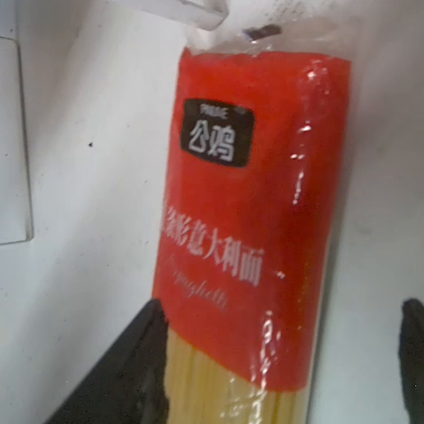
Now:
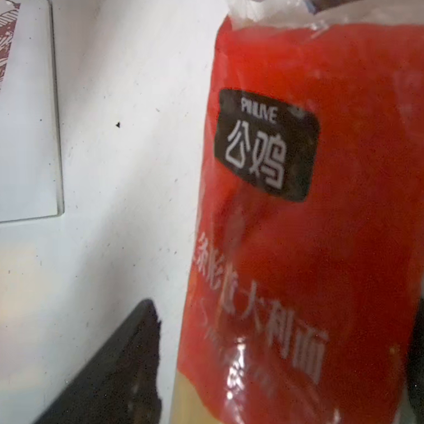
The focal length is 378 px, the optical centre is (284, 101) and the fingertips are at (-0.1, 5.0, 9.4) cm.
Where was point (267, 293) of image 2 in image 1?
[223, 234]
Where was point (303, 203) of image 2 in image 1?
[246, 168]
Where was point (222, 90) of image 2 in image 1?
[186, 99]
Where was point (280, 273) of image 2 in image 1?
[232, 218]
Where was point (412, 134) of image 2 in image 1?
[312, 121]
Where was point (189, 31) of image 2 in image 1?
[155, 59]
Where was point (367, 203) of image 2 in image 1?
[286, 164]
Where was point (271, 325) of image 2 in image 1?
[225, 256]
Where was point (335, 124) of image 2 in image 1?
[265, 116]
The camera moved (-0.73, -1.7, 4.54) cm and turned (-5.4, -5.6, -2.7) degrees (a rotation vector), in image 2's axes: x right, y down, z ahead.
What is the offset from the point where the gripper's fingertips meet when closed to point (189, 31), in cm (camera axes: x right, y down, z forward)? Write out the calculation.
Match in image 1: (155, 59)
Lens distortion: small, but non-square pixels can throw off triangulation
Depth ≈ 18.4 cm
Right of the camera ≈ -4.6 cm
Down from the camera ≈ -3.2 cm
From the fingertips = (right, down, depth) − fingertips = (-4.6, -3.2, 18.4) − (-0.1, 5.0, 9.4) = (-4.5, -8.2, 9.0) cm
Between the fingers? no
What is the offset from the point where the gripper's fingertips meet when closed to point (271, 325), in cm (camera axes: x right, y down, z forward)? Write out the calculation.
Match in image 1: (225, 256)
Lens distortion: small
Without the rotation = (225, 256) rotated by (5.4, 5.6, 2.7) degrees = (258, 212)
Parallax in y = 212 − 325 = -113 px
Pixels from centre = 212 − 101 = 111 px
Depth = (focal length × move down − pixels from centre × move ahead) / parallax = (378 × (-1.7) − 111 × 4.54) / (-113) = (-642.6 − 503.94) / (-113) = -1146.54 / (-113) = 10.1 cm
Right of the camera ≈ -0.4 cm
Down from the camera ≈ 5.5 cm
From the fingertips = (right, down, depth) − fingertips = (-0.4, 5.5, 10.1) − (-0.1, 5.0, 9.4) = (-0.3, 0.5, 0.7) cm
Between the fingers? yes
